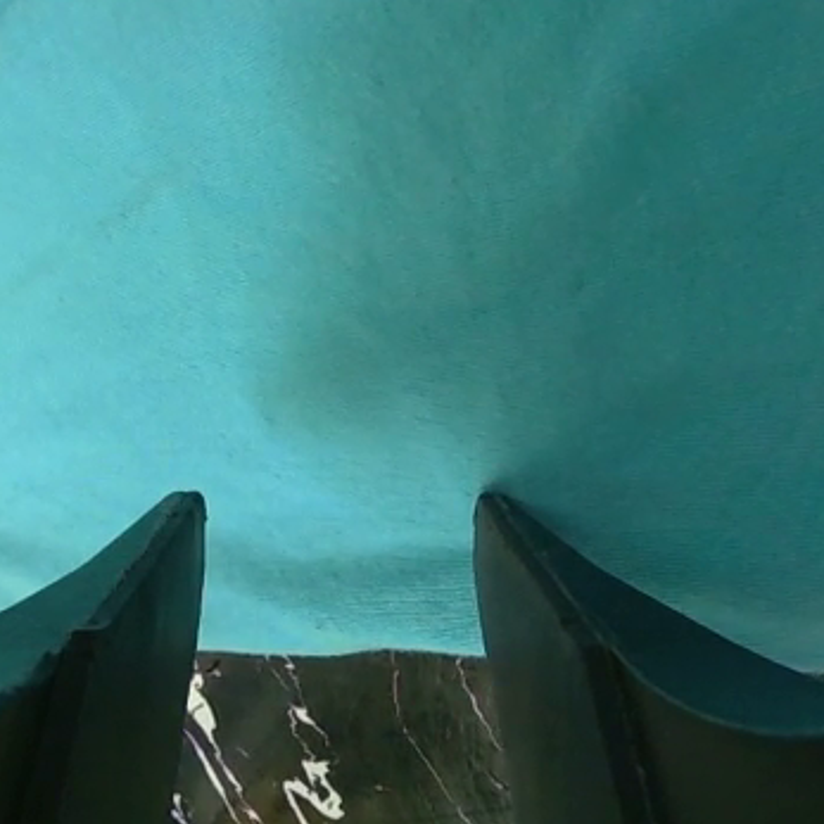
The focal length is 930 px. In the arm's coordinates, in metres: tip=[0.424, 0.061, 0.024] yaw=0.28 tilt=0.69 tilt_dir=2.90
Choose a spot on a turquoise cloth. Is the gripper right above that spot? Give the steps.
Turquoise cloth: at (336, 174)
Going straight down, the gripper lands at: (377, 478)
Offset right in the image ≈ -0.007 m
Offset up in the image ≈ 0.052 m
Image right, in the arm's axes = (cos(yaw), sin(yaw)) = (cos(0.28), sin(0.28)) = (0.961, 0.276)
Image up, in the arm's axes = (-sin(yaw), cos(yaw)) = (-0.276, 0.961)
Move = offset right × image right + offset up × image up = -0.007 × (0.961, 0.276) + 0.052 × (-0.276, 0.961) = (-0.021, 0.048) m
Target = tip + move = (0.424, 0.061) + (-0.021, 0.048) = (0.403, 0.109) m
Length of the move = √((-0.021)² + 0.048²) = 0.052 m
Lined up (within 0.02 m)? 0.052 ≥ 0.02, so no
